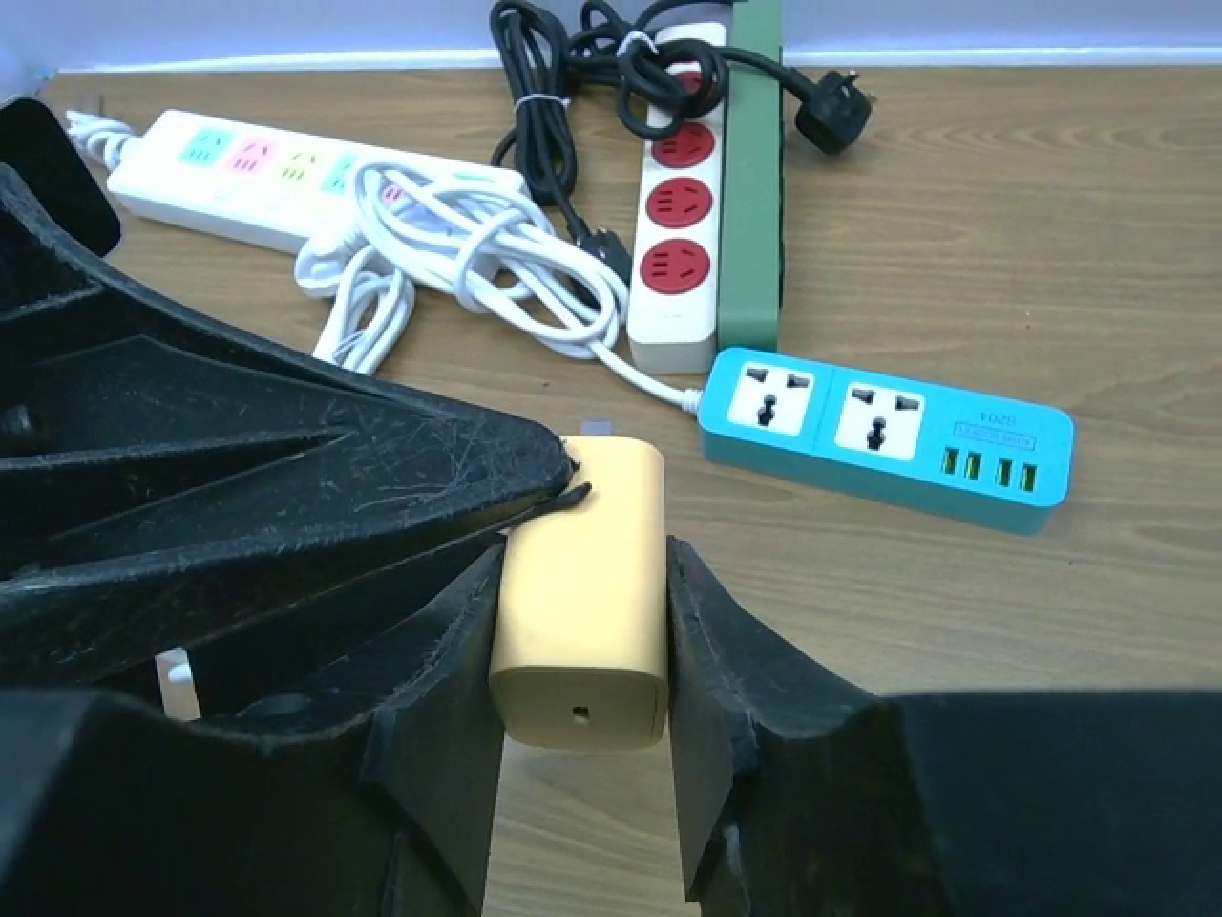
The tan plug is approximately 1 inch in width.
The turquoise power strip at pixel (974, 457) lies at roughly 13 inches from the camera.
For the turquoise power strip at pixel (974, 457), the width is 2 inches.
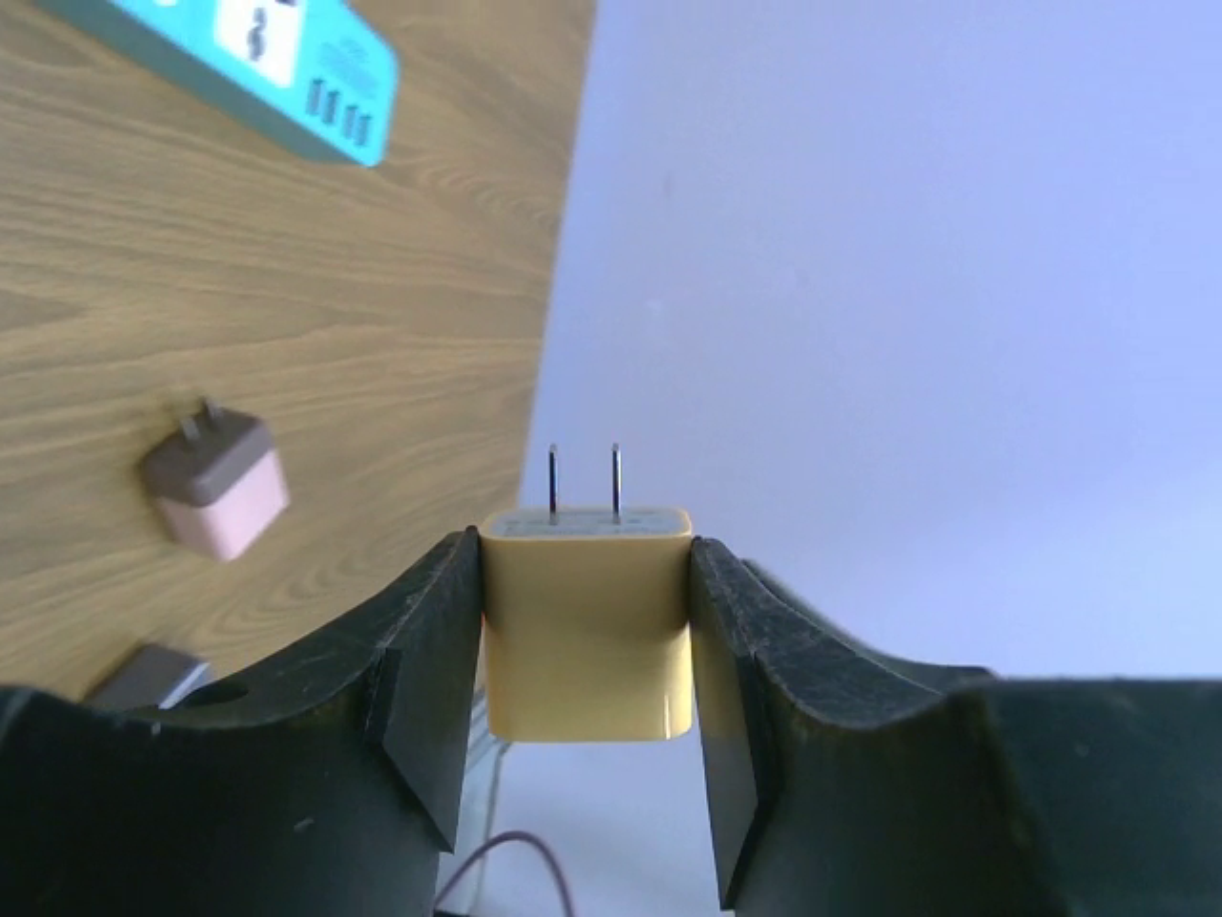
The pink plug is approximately 2 inches in width.
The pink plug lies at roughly 11 inches from the camera.
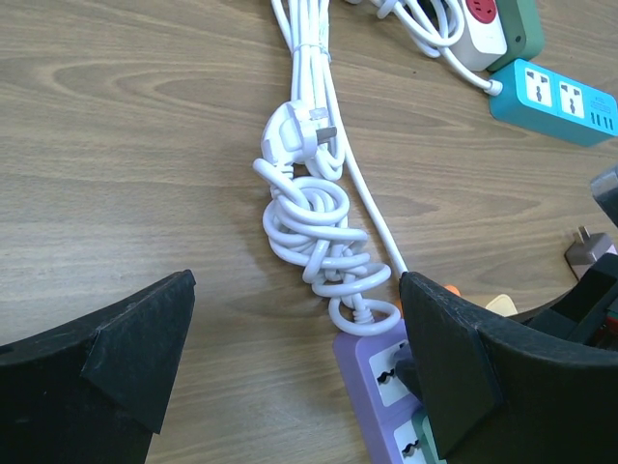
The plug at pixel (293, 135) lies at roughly 9 inches from the camera.
